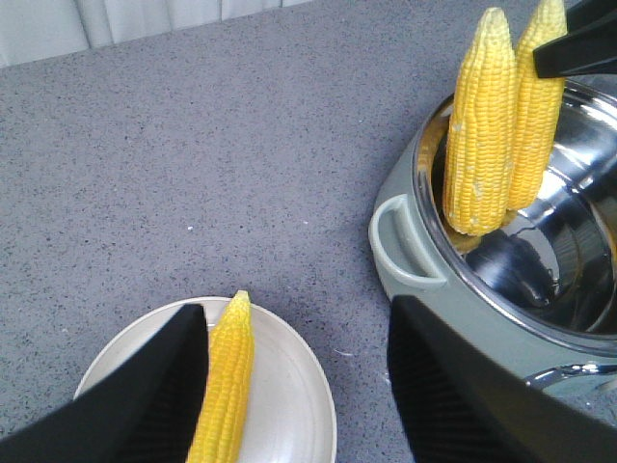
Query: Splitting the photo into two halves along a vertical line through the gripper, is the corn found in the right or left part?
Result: Right.
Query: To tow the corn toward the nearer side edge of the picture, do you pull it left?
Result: No.
